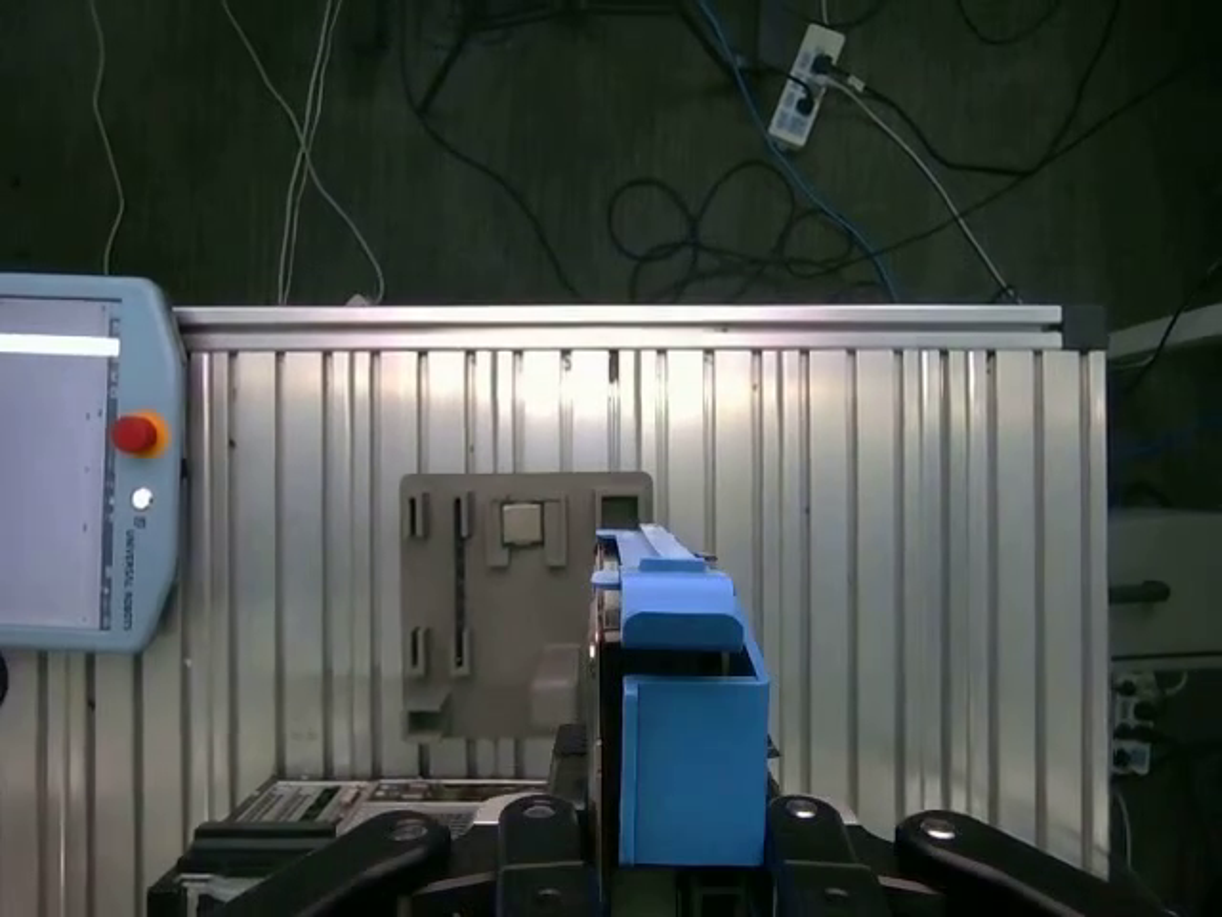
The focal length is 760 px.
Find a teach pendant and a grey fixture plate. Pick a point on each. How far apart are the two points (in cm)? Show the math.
Teach pendant: pixel (77, 461), depth ≈ 59.3 cm
Grey fixture plate: pixel (506, 595), depth ≈ 62.3 cm
Difference in the image plane ≈ 35.4 cm
Depth difference = 62.3 − 59.3 = 3.0 cm
Distance = √(difference in the image plane² + depth difference²) = √(35.4² + 3.0²) = 35.5 cm
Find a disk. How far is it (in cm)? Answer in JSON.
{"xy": [688, 717], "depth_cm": 10.9}
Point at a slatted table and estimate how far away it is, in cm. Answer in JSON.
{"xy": [879, 537], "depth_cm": 63.6}
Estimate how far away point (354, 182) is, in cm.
147.9
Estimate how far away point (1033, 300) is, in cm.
148.4
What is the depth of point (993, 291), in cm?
148.2
